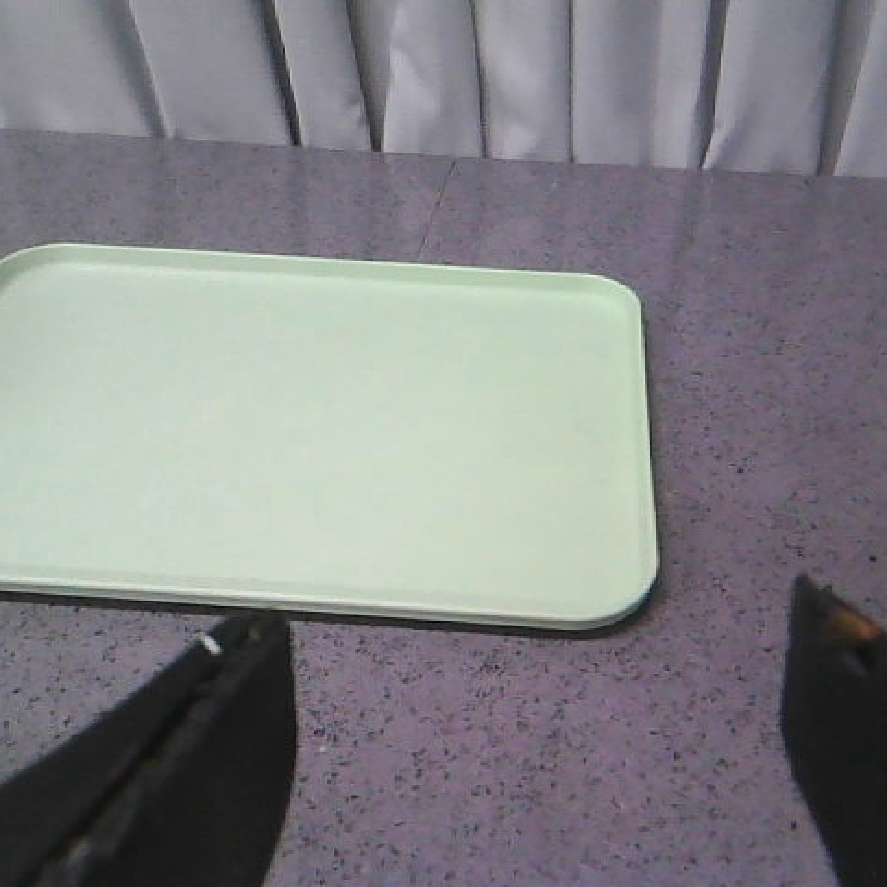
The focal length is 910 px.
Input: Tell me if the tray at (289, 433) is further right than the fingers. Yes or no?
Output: no
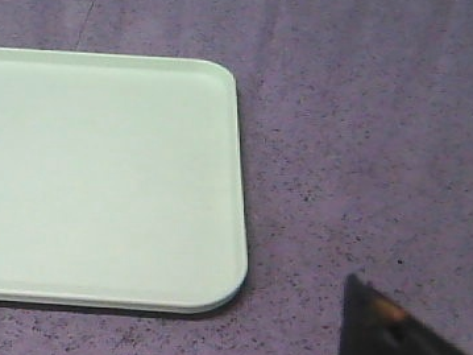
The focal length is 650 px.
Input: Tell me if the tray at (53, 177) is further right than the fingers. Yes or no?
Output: no
